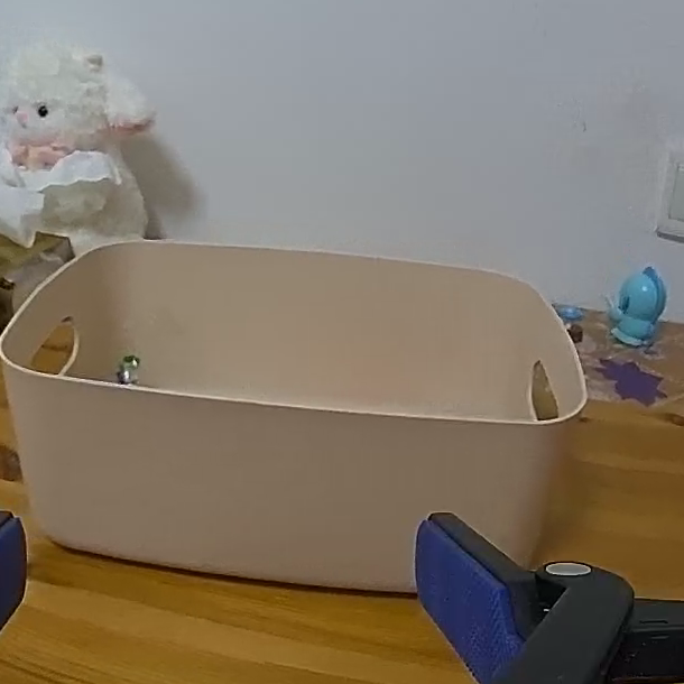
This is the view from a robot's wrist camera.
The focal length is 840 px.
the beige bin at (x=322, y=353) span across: 26.4 cm
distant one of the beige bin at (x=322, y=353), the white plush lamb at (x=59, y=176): the white plush lamb
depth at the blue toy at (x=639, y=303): 70.2 cm
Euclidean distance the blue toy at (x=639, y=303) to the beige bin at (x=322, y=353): 33.7 cm
